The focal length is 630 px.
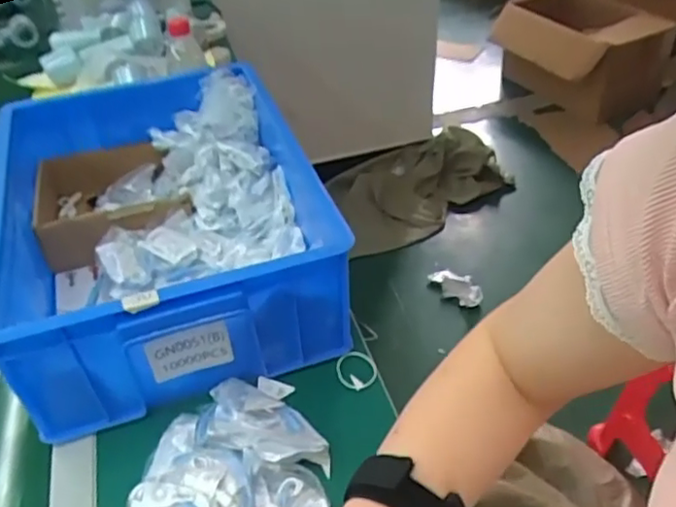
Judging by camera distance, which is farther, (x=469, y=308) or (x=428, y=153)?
(x=428, y=153)

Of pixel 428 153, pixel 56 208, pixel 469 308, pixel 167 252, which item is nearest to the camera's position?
pixel 167 252

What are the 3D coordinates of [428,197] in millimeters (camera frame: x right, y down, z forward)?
(297, -182, 2046)

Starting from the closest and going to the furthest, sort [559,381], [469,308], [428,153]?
1. [559,381]
2. [469,308]
3. [428,153]

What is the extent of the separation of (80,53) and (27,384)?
2.270ft

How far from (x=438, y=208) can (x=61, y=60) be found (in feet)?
4.066

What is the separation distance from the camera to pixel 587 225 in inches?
10.73

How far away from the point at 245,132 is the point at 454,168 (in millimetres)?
1418

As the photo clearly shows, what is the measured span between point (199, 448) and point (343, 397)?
0.523 feet

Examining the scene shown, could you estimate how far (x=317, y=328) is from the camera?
67.0 cm

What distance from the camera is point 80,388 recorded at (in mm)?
604

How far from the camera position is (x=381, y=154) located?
221.0 centimetres

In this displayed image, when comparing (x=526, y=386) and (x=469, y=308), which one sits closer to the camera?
(x=526, y=386)

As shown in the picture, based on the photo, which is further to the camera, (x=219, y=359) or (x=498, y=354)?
(x=219, y=359)

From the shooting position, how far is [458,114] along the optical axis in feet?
9.151

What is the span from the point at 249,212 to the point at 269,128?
11.3cm

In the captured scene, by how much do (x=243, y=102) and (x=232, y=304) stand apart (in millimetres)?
354

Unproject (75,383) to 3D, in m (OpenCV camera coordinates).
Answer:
(-0.247, 0.122, 0.598)

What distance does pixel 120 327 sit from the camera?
0.554 m

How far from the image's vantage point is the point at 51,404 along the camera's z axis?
607 mm

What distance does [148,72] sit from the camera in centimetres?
98.7

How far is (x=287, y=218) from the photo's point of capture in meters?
0.767

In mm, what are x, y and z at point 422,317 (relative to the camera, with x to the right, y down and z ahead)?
(232, 175, 1730)
